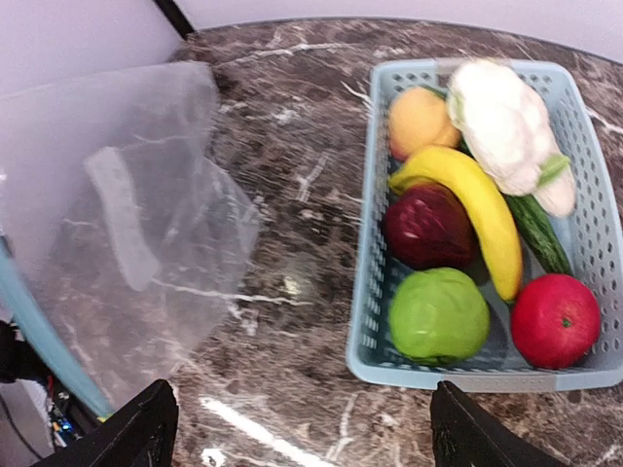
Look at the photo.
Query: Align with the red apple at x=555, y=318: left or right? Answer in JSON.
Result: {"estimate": "right"}
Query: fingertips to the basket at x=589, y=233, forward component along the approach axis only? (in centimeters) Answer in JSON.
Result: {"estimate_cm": 13.2}
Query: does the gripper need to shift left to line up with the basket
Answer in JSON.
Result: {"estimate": false}
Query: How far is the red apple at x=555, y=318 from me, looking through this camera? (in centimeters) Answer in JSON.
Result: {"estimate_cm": 18.3}
